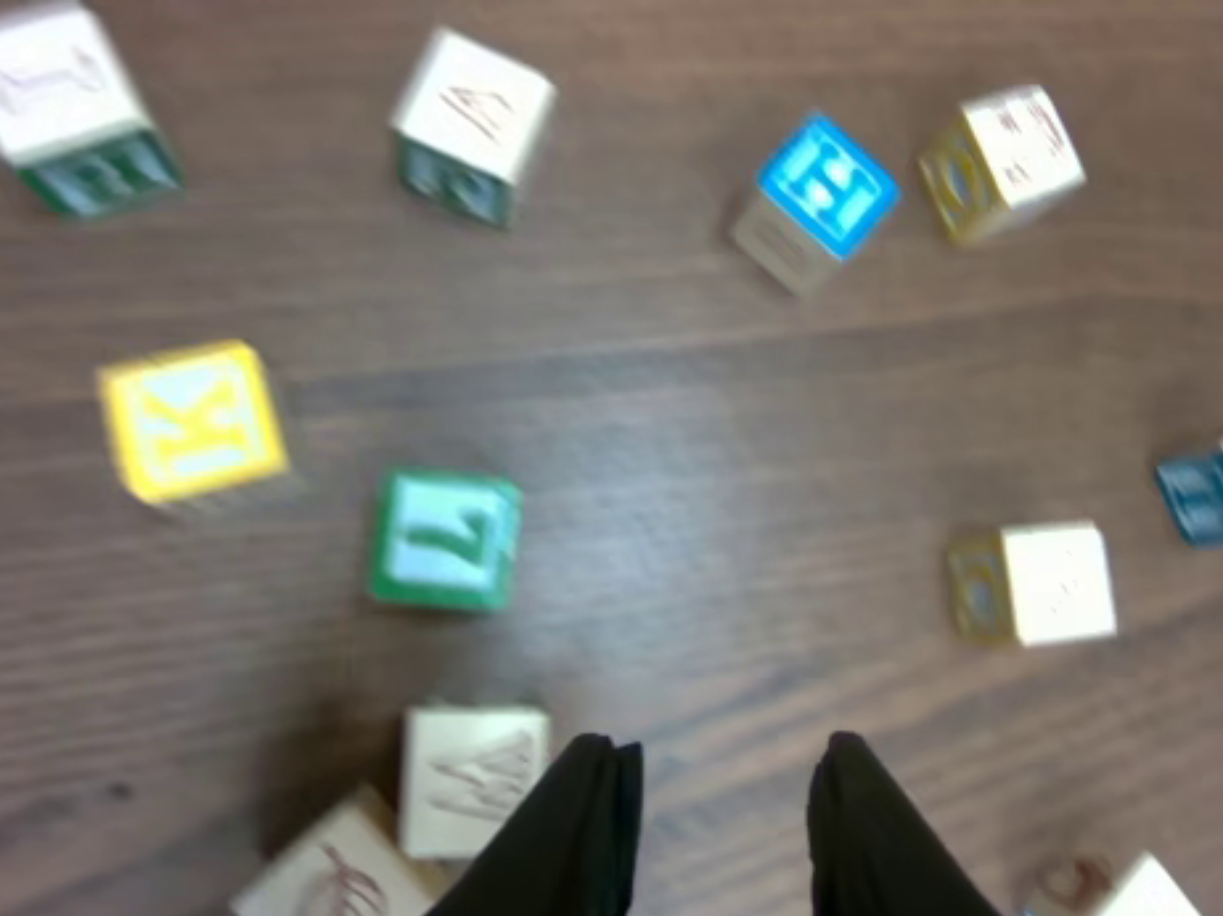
- Does the width of the green-faced block located at 443,559 exceed 1 cm? Answer yes or no.
- Yes.
- How far is the green-faced block located at 443,559 from where the picture was taken? A rough figure will do.
- The camera is 19 cm from the green-faced block located at 443,559.
